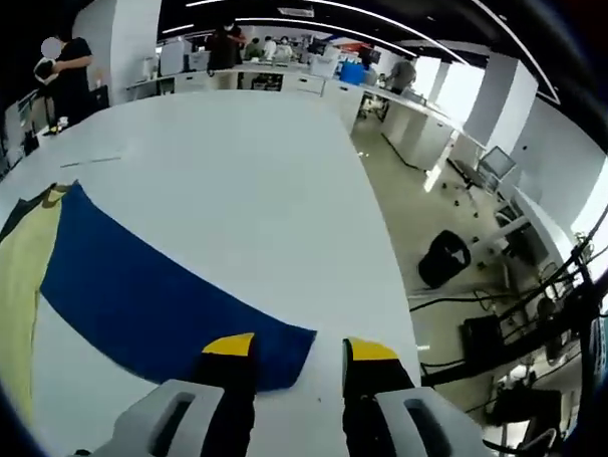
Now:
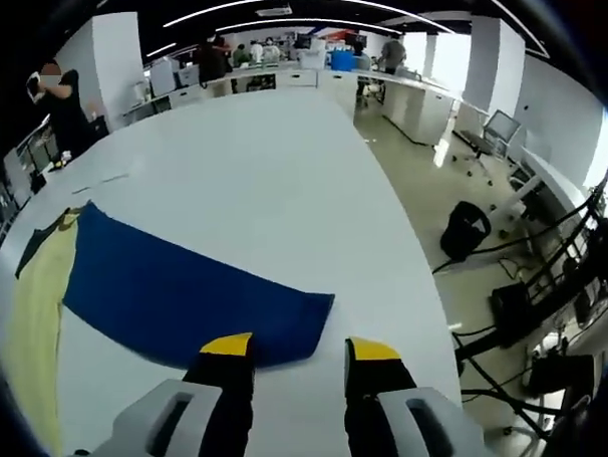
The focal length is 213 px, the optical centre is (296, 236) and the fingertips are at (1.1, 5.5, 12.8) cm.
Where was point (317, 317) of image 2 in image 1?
[299, 348]
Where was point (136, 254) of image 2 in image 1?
[119, 253]
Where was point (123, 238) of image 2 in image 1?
[107, 232]
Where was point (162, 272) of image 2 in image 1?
[143, 279]
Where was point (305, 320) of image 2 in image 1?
[288, 351]
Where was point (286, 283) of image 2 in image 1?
[269, 313]
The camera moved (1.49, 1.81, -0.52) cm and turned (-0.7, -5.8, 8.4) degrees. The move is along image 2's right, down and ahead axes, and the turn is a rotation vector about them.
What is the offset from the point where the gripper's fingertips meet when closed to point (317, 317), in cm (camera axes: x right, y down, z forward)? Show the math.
Same point in image 1: (299, 348)
Lens distortion: too large to triangulate
Depth by eye ≈ 13.8 cm
Right of the camera ≈ 1.5 cm
Down from the camera ≈ 5.6 cm
Offset = (right, down, depth) - fingertips = (1.5, 5.6, 13.8) - (1.1, 5.5, 12.8) = (0.4, 0.1, 1.0) cm
Between the fingers? maybe
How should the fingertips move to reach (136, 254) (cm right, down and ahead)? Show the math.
Same point in image 1: (119, 253)
Lens distortion: too large to triangulate
Depth by eye ≈ 17.2 cm
Right of the camera ≈ -16.2 cm
Down from the camera ≈ 1.8 cm
Offset = (right, down, depth) - fingertips = (-16.2, 1.8, 17.2) - (1.1, 5.5, 12.8) = (-17.3, -3.7, 4.4) cm
Between the fingers? no
